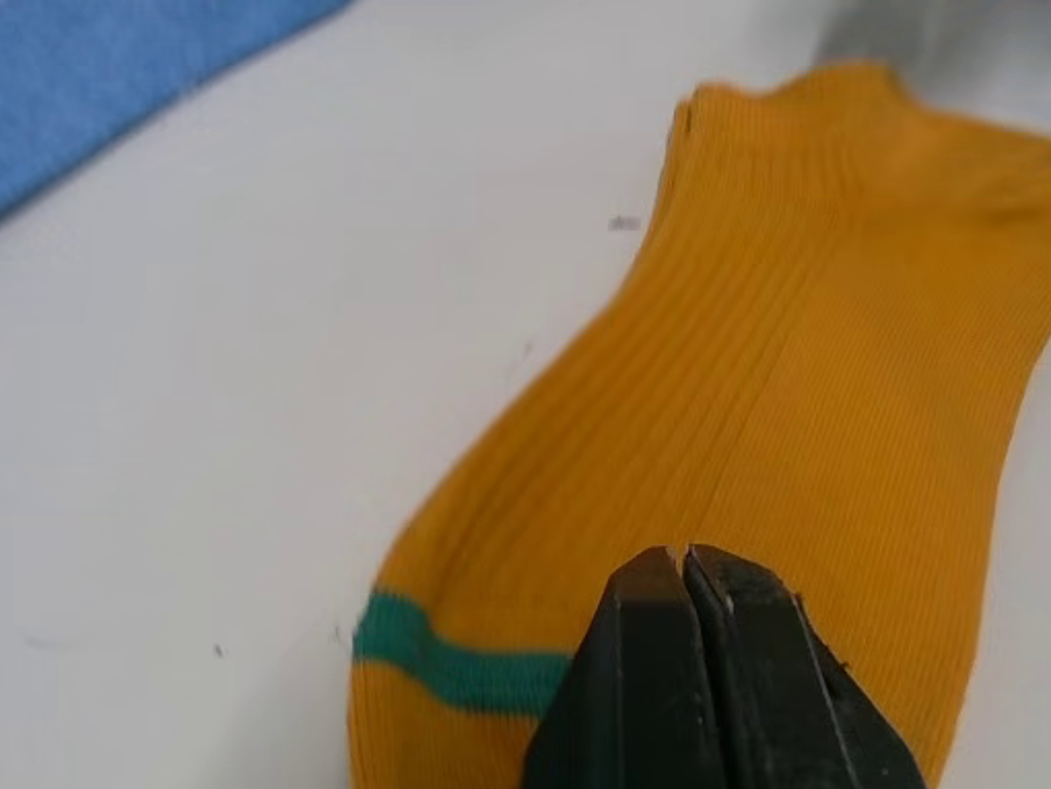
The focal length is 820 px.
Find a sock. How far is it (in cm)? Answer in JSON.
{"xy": [794, 390], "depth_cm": 13.6}
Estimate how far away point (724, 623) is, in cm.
7.3
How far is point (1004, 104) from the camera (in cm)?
21.7
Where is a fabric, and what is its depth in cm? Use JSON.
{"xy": [52, 77], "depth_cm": 21.0}
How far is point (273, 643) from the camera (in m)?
0.122
